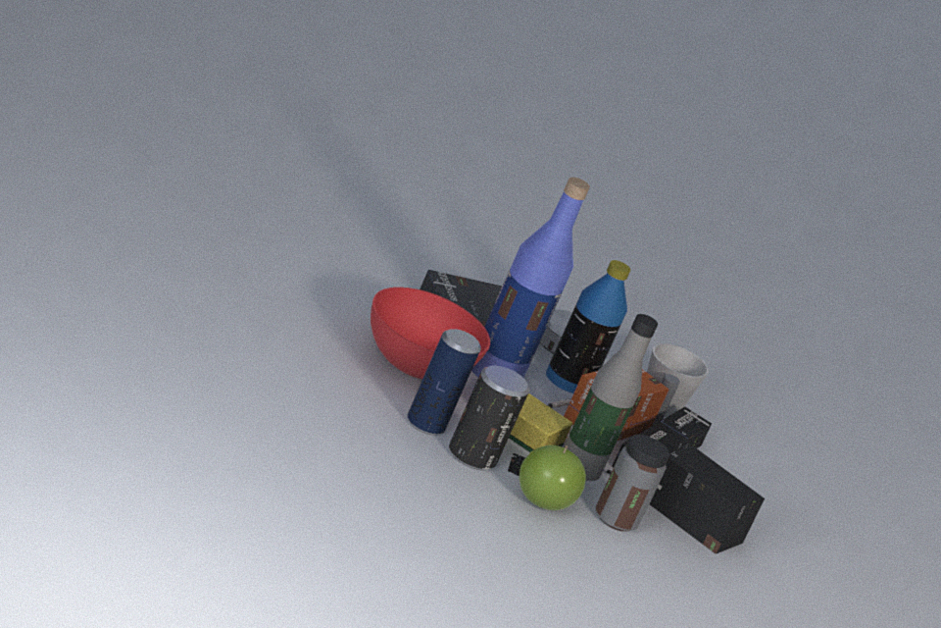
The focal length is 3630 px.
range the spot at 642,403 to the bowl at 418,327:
0.32 metres
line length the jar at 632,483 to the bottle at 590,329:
0.34 metres
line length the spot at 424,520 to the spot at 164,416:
0.34 metres
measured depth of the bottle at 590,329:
4.86 metres
